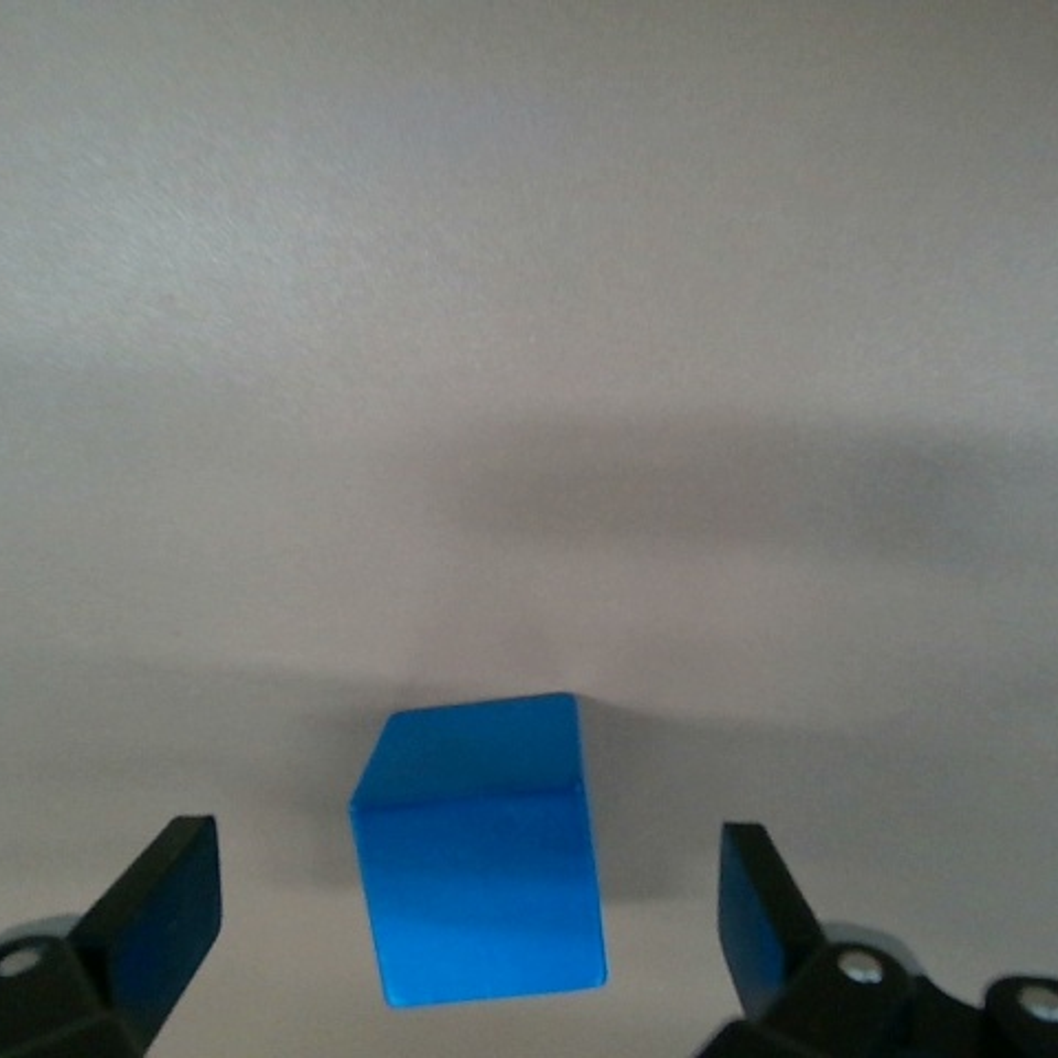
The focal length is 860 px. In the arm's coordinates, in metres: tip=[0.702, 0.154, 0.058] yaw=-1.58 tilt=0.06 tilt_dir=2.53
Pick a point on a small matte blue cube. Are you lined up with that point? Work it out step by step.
Small matte blue cube: pixel (481, 849)
Where the gripper would land: (483, 813)
Gap right in the picture ≈ -0.001 m
Gap up in the picture ≈ -0.008 m
Picture right, in the arm's axes = (cos(yaw), sin(yaw)) = (cos(-1.58), sin(-1.58)) = (-0.009, -1.000)
Picture up, in the arm's axes = (-sin(yaw), cos(yaw)) = (1.000, -0.009)
Move = gap right * picture right + gap up * picture up = -0.001 * (-0.009, -1.000) + (-0.008) * (1.000, -0.009) = (-0.008, 0.001) m
Target = tip + move = (0.702, 0.154) + (-0.008, 0.001) = (0.694, 0.155) m
Distance to move = sqrt((-0.008)^2 + 0.001^2) = 0.008 m
Lined up (within 0.02 m)? 0.008 < 0.02, so yes
